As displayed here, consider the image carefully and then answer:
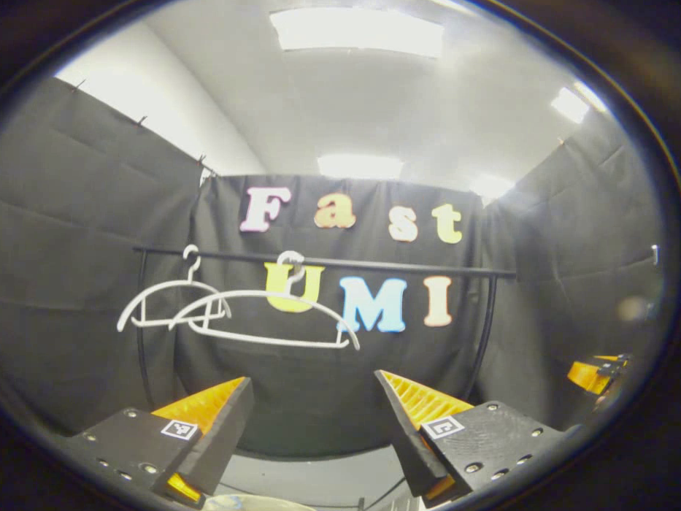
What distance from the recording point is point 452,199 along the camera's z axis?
141.5cm

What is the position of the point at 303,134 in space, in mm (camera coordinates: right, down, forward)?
(-479, -2012, 2953)

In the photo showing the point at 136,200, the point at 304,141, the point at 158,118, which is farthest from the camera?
the point at 304,141

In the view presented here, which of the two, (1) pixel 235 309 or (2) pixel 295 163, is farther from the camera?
(2) pixel 295 163

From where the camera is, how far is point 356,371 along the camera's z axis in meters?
1.059

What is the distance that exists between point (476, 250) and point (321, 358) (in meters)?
1.068

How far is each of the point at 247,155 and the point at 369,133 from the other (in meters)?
1.857

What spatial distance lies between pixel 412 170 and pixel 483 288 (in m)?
3.157

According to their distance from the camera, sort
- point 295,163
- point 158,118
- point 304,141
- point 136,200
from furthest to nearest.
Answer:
1. point 295,163
2. point 304,141
3. point 158,118
4. point 136,200

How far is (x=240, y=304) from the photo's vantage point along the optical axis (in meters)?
1.188

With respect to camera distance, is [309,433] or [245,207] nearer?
[309,433]

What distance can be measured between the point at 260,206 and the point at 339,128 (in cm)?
214.3

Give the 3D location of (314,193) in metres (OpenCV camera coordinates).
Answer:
(-0.161, -0.471, 1.485)

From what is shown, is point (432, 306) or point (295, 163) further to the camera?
point (295, 163)

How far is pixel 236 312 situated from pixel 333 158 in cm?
334.8

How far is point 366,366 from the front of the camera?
1.070 metres

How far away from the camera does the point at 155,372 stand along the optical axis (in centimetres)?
80.8

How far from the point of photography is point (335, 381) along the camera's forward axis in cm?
103.9

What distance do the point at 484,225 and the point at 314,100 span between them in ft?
7.878

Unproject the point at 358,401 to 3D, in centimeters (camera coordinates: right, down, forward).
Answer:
(12.6, 87.6, 100.8)

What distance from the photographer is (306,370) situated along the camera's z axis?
3.450 ft

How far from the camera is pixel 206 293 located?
1.197m

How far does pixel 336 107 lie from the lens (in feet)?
7.552
